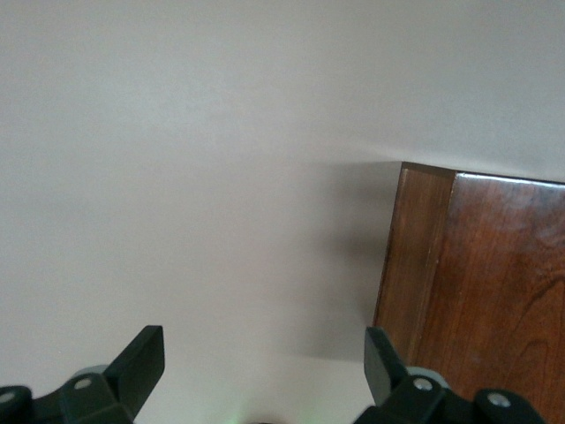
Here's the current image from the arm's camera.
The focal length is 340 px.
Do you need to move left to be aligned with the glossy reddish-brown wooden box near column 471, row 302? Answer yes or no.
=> No
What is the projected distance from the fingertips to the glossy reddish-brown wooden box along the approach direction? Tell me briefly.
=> 0.264 metres or so.
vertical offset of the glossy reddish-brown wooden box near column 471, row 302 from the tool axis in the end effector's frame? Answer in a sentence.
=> You'd move 0.072 metres down.
